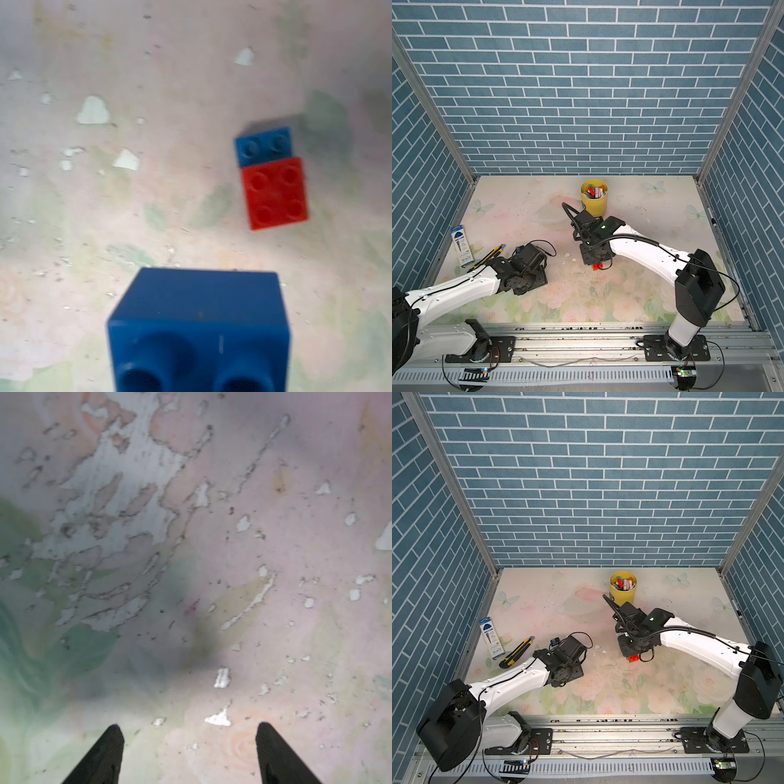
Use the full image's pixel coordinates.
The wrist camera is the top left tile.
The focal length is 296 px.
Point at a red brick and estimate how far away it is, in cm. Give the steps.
Location: (276, 193)
Edge pixels: (269, 162), (281, 224)
Apparent size = sqrt((281 - 269)**2 + (224 - 162)**2) = 63 px
True size ~ 3.1 cm
Distance = focal length * true size / apparent size = 296 * 3.1 / 63 = 14.6 cm
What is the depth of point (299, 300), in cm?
20.4
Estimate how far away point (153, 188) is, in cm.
19.8
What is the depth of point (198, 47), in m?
0.182
